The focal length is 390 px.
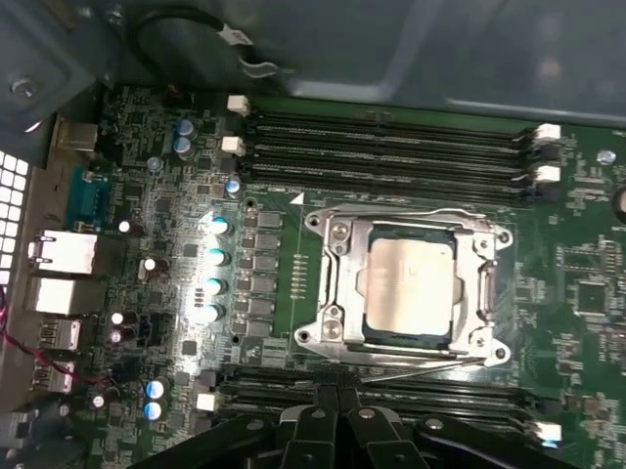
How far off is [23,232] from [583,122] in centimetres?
26.9

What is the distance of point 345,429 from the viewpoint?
11.0 cm

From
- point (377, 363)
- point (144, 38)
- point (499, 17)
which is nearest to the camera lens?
point (499, 17)

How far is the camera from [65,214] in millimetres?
178

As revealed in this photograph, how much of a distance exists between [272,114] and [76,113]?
92 millimetres

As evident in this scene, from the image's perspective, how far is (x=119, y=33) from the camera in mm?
154

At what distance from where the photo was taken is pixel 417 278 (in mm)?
182

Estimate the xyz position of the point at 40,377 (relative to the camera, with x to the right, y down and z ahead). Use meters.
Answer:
(-0.119, 0.060, 0.167)

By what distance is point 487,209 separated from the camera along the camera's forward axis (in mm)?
194

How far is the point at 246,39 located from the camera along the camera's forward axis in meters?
0.160

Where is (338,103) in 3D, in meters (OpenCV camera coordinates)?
(0.013, -0.071, 0.200)

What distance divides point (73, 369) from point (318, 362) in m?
0.109

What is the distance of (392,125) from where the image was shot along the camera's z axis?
196 mm

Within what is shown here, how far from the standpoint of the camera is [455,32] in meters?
0.145

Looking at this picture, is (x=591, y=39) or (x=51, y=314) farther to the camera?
(x=51, y=314)

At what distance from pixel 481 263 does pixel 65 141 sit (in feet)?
0.659

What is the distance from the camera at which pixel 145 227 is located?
0.628 ft

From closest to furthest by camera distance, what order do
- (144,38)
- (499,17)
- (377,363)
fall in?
(499,17) → (144,38) → (377,363)

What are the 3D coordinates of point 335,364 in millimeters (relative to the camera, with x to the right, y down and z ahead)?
(11, 60, 184)

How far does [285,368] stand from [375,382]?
0.043 metres

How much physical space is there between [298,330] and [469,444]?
0.098m

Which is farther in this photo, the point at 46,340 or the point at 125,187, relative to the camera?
the point at 125,187

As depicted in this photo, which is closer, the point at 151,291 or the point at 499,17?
the point at 499,17
